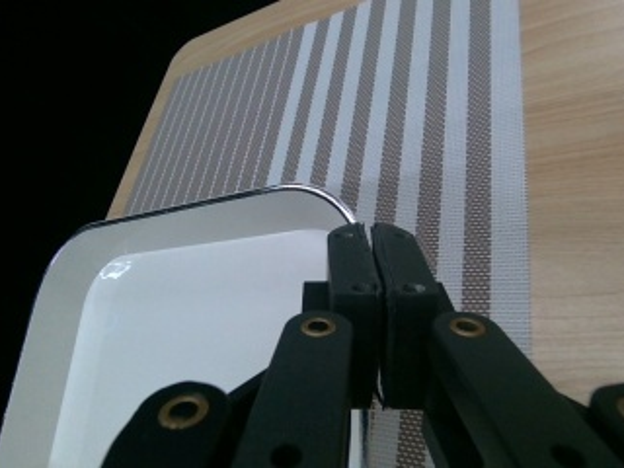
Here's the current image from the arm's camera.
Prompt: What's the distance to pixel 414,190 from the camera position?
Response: I'd estimate 208 mm.

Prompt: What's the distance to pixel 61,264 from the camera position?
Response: I'd estimate 179 mm.

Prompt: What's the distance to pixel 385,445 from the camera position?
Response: I'd estimate 166 mm.

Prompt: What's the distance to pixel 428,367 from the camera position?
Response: I'd estimate 74 mm.

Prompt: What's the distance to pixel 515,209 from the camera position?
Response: I'd estimate 176 mm.

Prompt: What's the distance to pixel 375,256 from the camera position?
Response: I'd estimate 89 mm.

